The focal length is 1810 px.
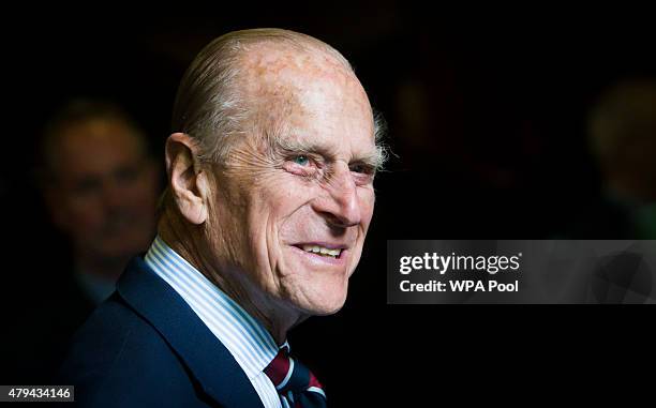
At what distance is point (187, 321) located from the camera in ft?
10.8

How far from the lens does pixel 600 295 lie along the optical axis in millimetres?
5273

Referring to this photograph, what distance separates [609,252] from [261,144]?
2.33 meters

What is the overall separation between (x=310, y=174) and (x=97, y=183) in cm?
200

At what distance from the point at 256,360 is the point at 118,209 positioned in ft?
6.05

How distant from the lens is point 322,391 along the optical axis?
3.83 meters

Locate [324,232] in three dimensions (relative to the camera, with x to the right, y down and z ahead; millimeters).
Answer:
(-7, 53, 3326)

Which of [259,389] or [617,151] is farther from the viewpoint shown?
[617,151]

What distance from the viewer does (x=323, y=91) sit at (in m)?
3.29

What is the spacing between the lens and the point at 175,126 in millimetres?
3504

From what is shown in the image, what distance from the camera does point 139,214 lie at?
5.26m

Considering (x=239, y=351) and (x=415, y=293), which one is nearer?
(x=239, y=351)

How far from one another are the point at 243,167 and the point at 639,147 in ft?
8.93

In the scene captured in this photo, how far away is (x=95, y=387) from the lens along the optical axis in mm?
3041

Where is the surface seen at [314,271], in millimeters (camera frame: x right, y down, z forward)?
(-25, 124, 3336)

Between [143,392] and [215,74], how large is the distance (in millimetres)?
623

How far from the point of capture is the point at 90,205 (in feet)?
17.0

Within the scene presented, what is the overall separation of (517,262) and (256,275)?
2005 mm

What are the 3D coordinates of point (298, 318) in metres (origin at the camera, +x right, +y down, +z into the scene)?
(-0.06, 0.23, 3.66)

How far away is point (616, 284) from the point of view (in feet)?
17.3
